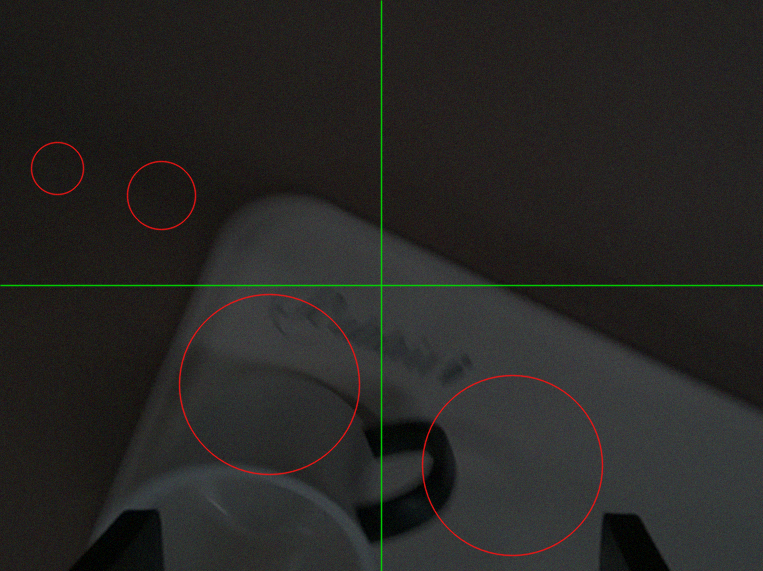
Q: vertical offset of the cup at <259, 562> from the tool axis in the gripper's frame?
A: Down by 7.5 cm
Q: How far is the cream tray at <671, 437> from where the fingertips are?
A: 20.5 cm
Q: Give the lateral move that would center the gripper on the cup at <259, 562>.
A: Left by 6.2 cm
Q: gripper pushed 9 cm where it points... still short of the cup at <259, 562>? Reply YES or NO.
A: YES
